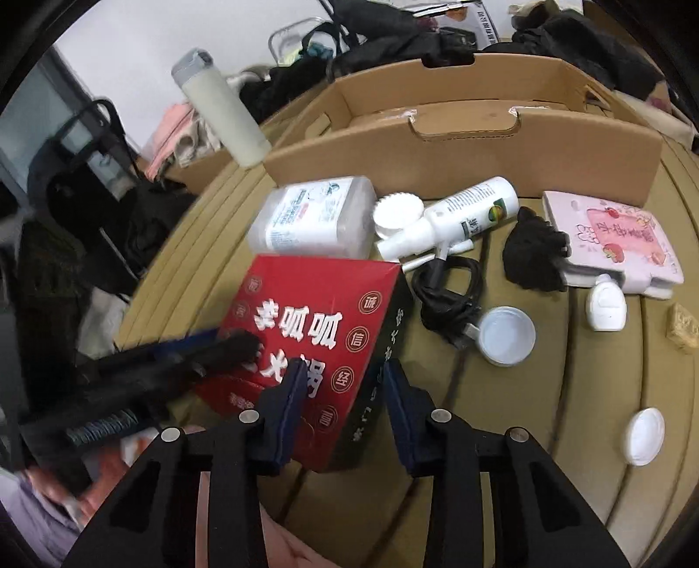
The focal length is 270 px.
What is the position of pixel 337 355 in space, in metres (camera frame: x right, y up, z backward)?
(-0.003, -0.026, -0.121)

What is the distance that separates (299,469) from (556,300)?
0.171 meters

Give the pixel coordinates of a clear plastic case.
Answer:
(314, 218)

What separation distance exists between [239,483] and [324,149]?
194 mm

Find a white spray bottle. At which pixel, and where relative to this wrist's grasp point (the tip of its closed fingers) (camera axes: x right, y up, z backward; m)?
[463, 218], offset (0.069, 0.082, -0.013)

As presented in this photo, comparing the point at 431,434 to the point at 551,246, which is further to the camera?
the point at 551,246

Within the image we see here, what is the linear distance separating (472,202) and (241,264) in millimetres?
205

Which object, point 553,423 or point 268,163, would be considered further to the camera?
point 268,163

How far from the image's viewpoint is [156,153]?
3.040 ft

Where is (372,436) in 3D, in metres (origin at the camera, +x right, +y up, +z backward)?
(0.014, -0.071, -0.124)

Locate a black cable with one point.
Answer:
(450, 292)

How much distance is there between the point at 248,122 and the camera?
1.069 ft

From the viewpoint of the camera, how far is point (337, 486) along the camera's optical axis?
116 millimetres

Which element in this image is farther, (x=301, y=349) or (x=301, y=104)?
(x=301, y=104)

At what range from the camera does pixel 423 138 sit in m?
0.145

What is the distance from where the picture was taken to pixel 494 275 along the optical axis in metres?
0.139

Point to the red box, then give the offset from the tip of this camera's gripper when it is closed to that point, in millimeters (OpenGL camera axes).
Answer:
(314, 306), offset (-16, 32, -9)

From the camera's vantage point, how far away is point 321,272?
14.6cm

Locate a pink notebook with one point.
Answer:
[620, 244]

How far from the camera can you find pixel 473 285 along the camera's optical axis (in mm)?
130

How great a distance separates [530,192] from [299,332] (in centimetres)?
17.7

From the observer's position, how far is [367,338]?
11.9 centimetres

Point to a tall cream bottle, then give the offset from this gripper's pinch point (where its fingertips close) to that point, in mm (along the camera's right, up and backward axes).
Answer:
(218, 109), offset (-181, 304, -155)
